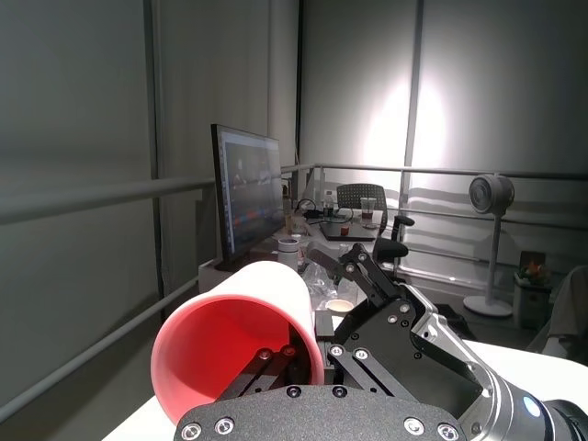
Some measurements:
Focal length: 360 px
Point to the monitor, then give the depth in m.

(250, 192), 1.14 m

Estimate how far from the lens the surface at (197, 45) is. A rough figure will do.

1.41 m

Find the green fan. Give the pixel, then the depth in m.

not found

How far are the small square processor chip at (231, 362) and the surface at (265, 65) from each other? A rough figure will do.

not in this picture

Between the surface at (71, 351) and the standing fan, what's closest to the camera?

the surface at (71, 351)

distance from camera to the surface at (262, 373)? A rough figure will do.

0.13 m

